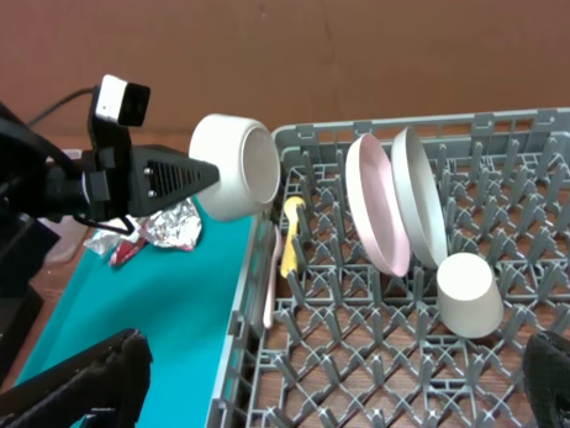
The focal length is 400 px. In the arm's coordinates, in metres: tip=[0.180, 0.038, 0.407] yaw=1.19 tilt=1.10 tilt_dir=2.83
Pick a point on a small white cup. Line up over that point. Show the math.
Small white cup: pixel (233, 144)
Going straight down, the gripper lands: below the picture
Error right in the picture ≈ -0.124 m
Error up in the picture ≈ 0.258 m
Picture right, in the arm's axes = (cos(yaw), sin(yaw)) = (cos(1.19), sin(1.19)) = (0.372, 0.928)
Picture up, in the arm's axes = (-sin(yaw), cos(yaw)) = (-0.928, 0.372)
Move = error right × picture right + error up × picture up = -0.124 × (0.372, 0.928) + 0.258 × (-0.928, 0.372) = (-0.286, -0.019) m
New position = tip + move = (0.180, 0.038) + (-0.286, -0.019) = (-0.106, 0.019) m
Distance to move = √((-0.286)² + (-0.019)²) = 0.287 m
Lined up before the move (within 0.02 m)? 0.287 ≥ 0.02, so no
